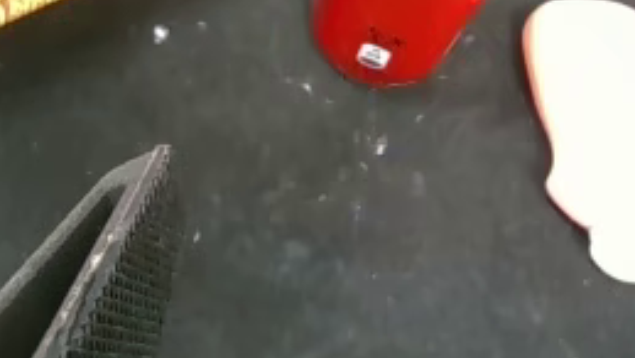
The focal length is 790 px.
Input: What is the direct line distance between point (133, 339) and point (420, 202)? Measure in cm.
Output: 20.0 cm
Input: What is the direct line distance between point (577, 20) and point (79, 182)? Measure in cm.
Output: 19.8 cm
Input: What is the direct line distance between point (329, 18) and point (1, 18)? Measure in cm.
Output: 11.0 cm
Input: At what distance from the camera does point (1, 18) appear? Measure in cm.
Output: 28.0 cm
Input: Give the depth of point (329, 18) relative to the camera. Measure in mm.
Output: 289 mm
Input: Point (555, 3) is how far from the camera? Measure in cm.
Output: 31.4 cm
